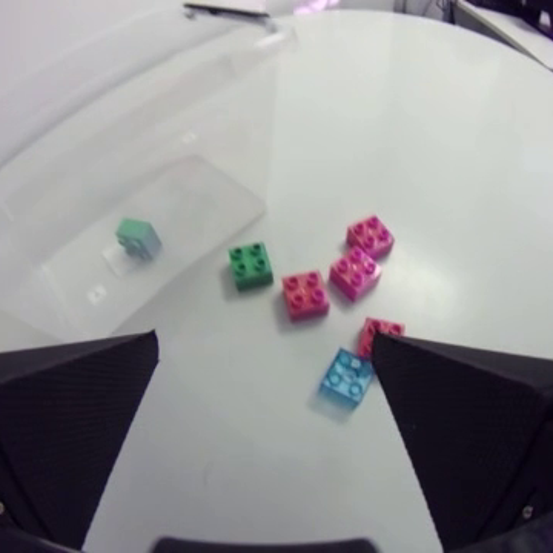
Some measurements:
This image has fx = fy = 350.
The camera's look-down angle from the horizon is 59 deg.
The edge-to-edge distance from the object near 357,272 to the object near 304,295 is 0.01 meters.
